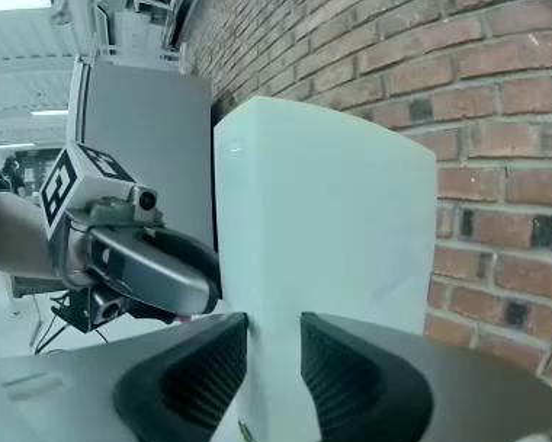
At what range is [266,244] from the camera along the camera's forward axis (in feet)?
0.35

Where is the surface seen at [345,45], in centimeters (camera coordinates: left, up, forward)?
(-15.0, 37.1, 37.9)

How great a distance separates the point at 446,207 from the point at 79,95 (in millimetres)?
1069

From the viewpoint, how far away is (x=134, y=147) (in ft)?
2.31

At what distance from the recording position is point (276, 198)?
106 millimetres

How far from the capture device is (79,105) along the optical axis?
0.55m

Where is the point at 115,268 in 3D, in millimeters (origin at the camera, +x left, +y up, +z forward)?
(108, -34, 129)

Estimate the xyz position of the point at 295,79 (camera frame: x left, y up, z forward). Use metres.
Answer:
(-0.054, 0.375, 0.518)

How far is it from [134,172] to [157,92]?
0.33 metres

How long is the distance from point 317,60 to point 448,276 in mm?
524

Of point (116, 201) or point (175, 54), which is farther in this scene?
point (175, 54)

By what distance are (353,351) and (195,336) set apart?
62 millimetres

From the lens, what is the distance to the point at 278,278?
112mm

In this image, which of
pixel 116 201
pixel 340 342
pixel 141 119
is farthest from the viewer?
pixel 141 119

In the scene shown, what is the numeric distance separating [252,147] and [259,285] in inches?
2.70

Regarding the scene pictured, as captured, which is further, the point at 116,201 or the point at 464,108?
the point at 464,108

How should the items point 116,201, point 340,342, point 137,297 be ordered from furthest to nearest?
point 116,201 → point 137,297 → point 340,342

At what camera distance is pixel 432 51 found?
252 mm

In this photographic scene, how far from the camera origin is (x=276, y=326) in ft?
0.37

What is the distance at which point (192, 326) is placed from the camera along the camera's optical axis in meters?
0.09

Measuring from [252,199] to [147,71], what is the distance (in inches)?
36.88

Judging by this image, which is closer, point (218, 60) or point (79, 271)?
point (79, 271)

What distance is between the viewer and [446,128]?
26.8 centimetres
